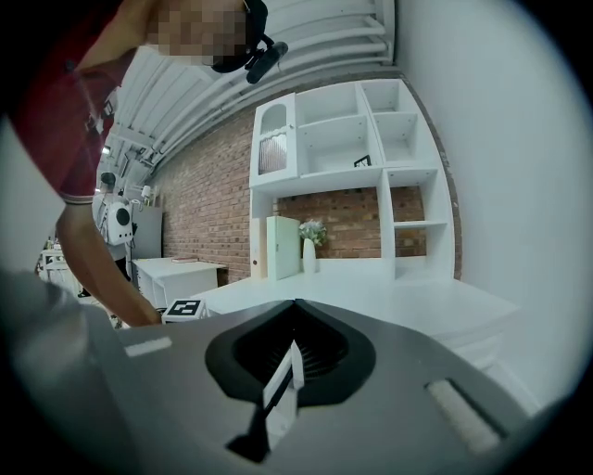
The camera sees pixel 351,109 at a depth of 31.3 inches.
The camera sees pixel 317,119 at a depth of 35.9 inches.
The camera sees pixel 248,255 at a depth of 44.8 inches.
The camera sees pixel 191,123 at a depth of 51.0 inches.
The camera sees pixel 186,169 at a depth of 63.1 inches.
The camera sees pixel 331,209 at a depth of 36.2 inches.
